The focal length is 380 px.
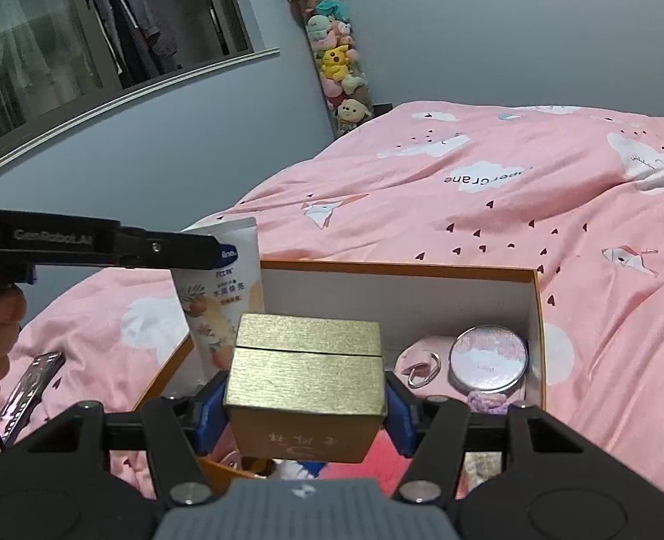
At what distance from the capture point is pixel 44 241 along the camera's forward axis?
12.0cm

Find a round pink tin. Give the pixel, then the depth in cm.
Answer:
(488, 359), 31.7 cm

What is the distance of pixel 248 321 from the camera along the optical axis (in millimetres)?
141

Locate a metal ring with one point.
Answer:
[418,366]

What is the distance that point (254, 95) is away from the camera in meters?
1.833

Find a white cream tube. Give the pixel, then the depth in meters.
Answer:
[222, 312], 0.220 meters

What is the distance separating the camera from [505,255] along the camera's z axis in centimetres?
48.2

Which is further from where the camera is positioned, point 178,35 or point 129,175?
point 178,35

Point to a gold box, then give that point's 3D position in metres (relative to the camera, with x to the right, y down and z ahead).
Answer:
[308,390], at (-0.007, 0.039, 0.124)

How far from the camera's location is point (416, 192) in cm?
68.3

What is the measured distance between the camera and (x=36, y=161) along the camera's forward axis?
1.050 metres

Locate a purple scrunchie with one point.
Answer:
(488,401)

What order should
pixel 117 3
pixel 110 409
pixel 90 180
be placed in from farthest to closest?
pixel 117 3 → pixel 90 180 → pixel 110 409

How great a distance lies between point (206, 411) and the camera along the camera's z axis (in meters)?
0.102

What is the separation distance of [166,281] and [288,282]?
213mm

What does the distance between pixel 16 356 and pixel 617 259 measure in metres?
0.780

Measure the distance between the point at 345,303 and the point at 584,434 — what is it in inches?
10.45

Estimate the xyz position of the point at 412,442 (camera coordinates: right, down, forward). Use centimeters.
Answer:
(2.2, 4.7, 9.8)

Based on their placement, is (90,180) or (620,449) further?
(90,180)

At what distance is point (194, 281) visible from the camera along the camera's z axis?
0.211 m

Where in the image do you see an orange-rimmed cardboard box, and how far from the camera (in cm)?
[535, 301], 28.3 cm

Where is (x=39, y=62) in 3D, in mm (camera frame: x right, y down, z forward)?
(-1445, -1076, 1345)

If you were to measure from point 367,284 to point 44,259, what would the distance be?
290mm
